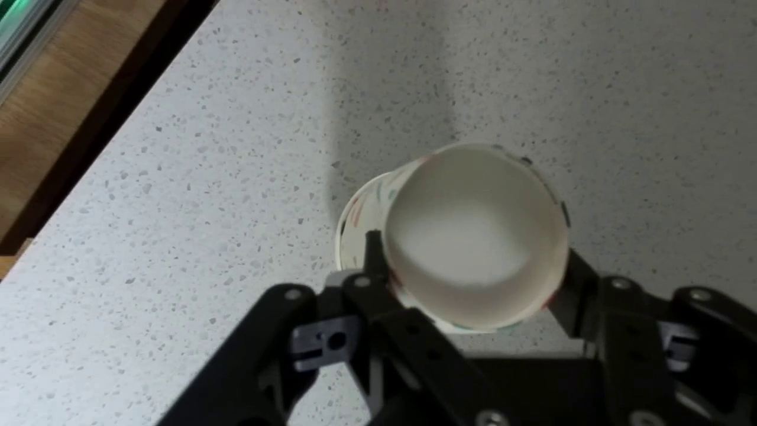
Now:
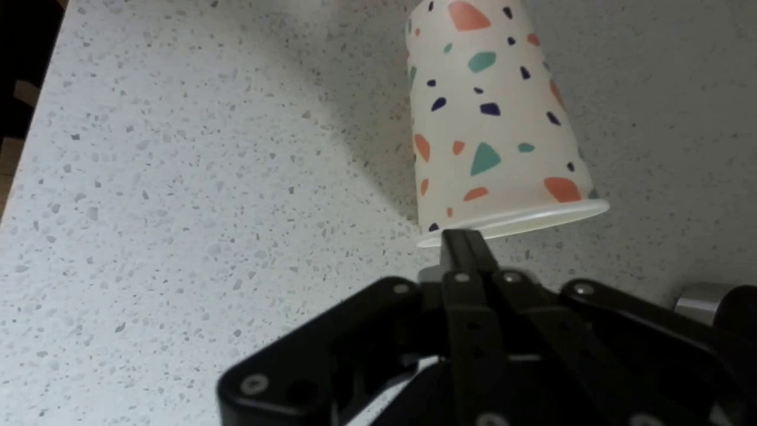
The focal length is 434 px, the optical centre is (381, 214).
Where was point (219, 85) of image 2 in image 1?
[275, 121]
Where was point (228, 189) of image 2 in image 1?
[251, 203]
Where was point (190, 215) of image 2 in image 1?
[215, 214]
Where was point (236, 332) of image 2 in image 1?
[212, 320]
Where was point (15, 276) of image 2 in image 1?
[77, 215]
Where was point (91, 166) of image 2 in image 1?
[160, 153]
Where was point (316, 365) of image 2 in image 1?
on the gripper
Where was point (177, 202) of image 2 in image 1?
[209, 200]
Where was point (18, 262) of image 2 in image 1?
[84, 206]
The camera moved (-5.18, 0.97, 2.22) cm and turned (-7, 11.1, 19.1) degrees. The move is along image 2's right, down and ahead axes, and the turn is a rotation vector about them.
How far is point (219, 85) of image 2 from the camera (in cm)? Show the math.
Same point in image 1: (275, 121)
Lens distortion: small
With the camera's turn undone = (275, 121) rotated by (7, -11.1, -19.1) degrees = (139, 115)
Disparity in x = 139 − 219 = -80 px
Pixels from centre = 139 − 381 = -242 px
Depth = (focal length × move right − pixels from centre × move ahead) ÷ disparity = (434 × (-5.18) − (-242) × 2.22) ÷ (-80) = (-2248.12 − (-537.24)) ÷ (-80) = -1710.88 ÷ (-80) = 21.4 cm
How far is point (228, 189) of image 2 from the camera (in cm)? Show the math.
Same point in image 1: (251, 203)
Lens distortion: small
With the camera's turn undone = (251, 203) rotated by (7, -11.1, -19.1) degrees = (148, 209)
Disparity in x = 148 − 228 = -80 px
Pixels from centre = 148 − 381 = -233 px
Depth = (focal length × move right − pixels from centre × move ahead) ÷ disparity = (434 × (-5.18) − (-233) × 2.22) ÷ (-80) = (-2248.12 − (-517.26)) ÷ (-80) = -1730.86 ÷ (-80) = 21.6 cm
